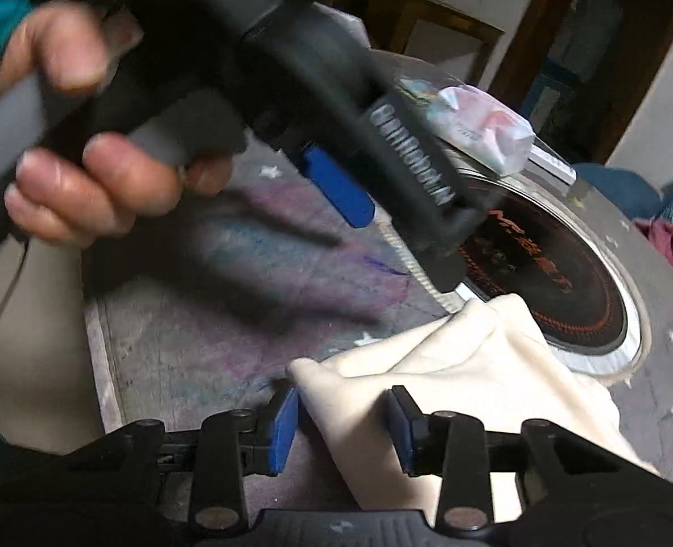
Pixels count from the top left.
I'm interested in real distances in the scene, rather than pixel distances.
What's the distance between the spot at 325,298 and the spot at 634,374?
The spot at 325,298 and the spot at 634,374 sit about 262 millimeters from each other.
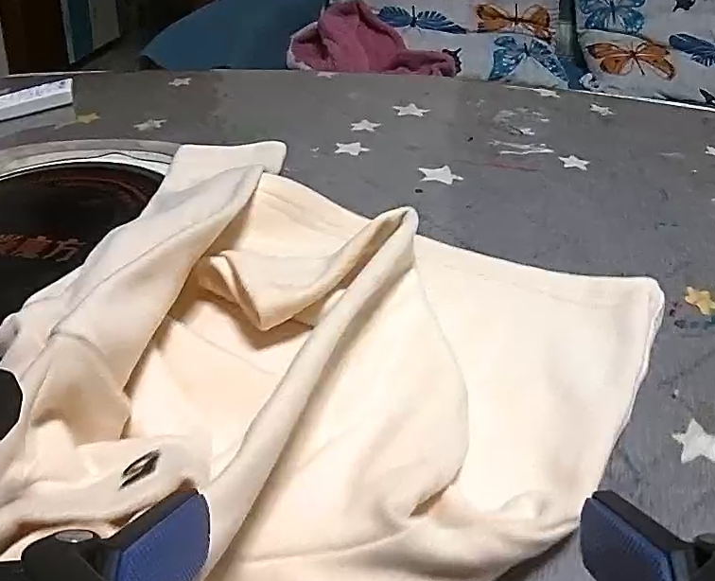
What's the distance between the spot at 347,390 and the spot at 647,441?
The spot at 347,390 and the spot at 647,441 sit about 119 millimeters from each other.
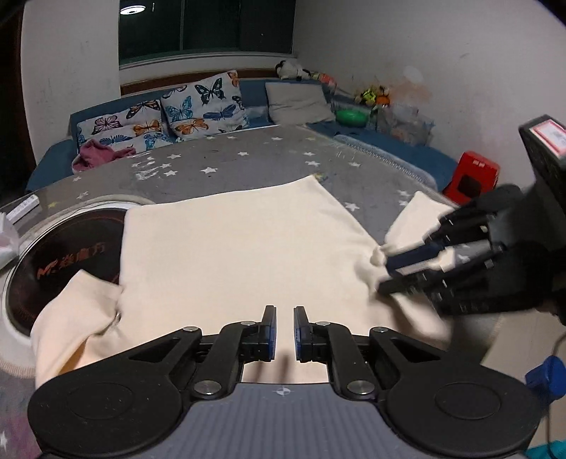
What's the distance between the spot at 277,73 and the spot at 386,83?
The spot at 277,73 and the spot at 386,83 sit about 1013 millimeters from each other.
